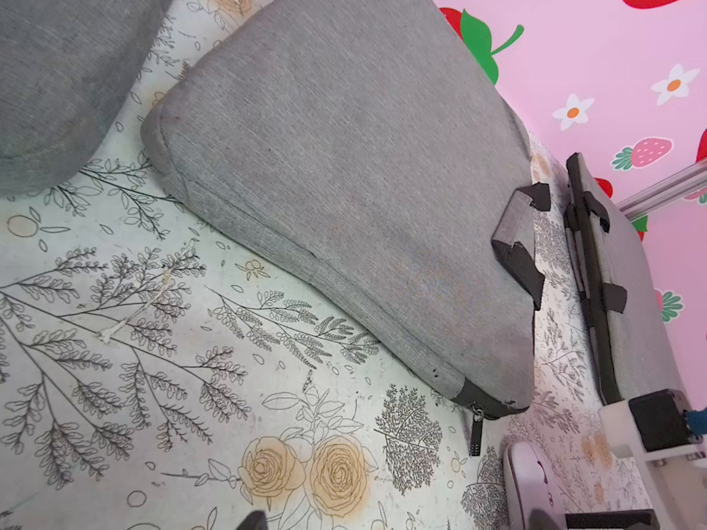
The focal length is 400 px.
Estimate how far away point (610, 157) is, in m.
0.742
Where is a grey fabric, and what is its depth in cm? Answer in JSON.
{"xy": [338, 136], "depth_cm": 25.3}
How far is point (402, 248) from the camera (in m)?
0.263
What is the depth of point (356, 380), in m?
0.242
